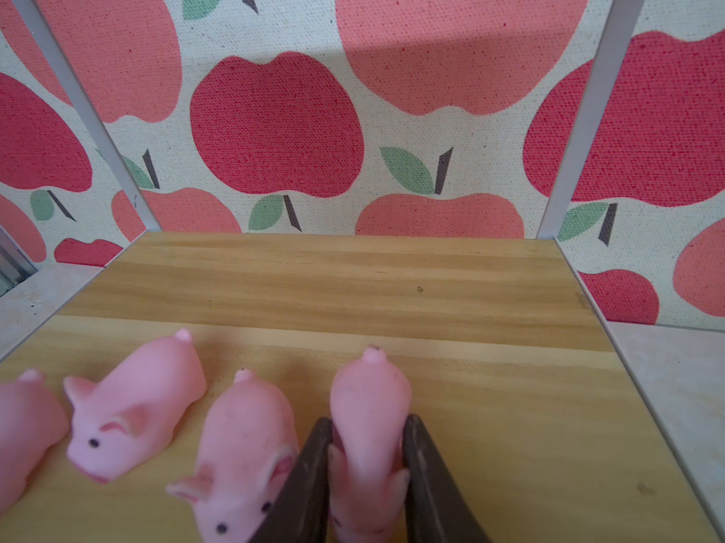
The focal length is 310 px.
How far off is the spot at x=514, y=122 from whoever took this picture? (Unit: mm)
264 mm
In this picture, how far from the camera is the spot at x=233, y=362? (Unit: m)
0.143 m
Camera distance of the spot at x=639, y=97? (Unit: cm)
23.7 cm
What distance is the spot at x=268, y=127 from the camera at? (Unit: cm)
30.7 cm
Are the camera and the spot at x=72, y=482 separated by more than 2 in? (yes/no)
Yes
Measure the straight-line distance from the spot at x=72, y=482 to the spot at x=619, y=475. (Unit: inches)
7.4 in
